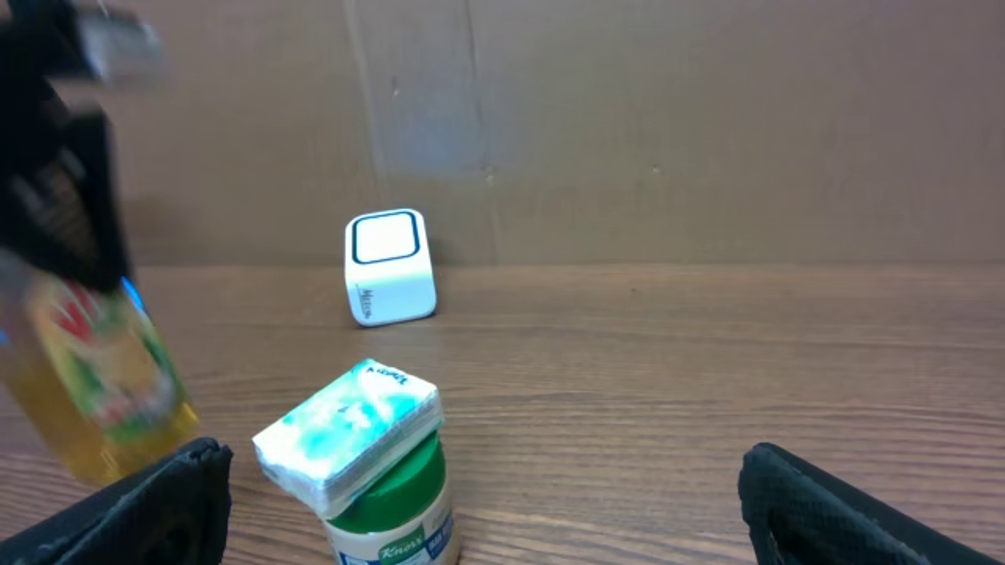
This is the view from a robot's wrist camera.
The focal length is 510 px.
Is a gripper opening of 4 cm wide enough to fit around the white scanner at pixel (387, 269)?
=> No
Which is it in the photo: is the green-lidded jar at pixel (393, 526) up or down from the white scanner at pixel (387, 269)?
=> Down
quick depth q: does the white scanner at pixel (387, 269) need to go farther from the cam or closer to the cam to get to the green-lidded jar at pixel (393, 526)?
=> Closer
